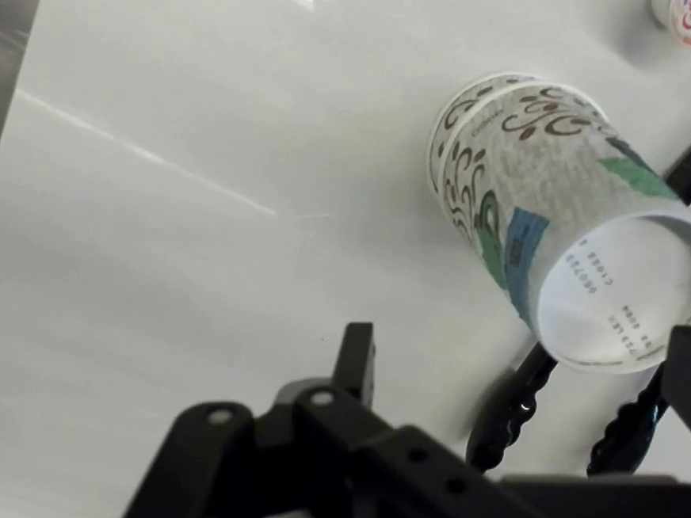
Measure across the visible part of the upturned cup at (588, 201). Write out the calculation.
Actual size ≈ 6.5 cm
Opposite edges: (498, 283), (639, 156)
Apparent size = √((639 - 498)² + (283 - 156)²) = 190 px
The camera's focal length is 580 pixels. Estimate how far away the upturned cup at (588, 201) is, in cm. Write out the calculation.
Distance from the camera = focal length · actual size / apparent size = 580 · 6.5 / 190 = 19.8 cm
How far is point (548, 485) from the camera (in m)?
0.095
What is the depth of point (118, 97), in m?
0.271
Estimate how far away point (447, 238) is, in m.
0.327
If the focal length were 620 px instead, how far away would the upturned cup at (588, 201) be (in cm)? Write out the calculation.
Distance from the camera = focal length · actual size / apparent size = 620 · 6.5 / 190 = 21.2 cm
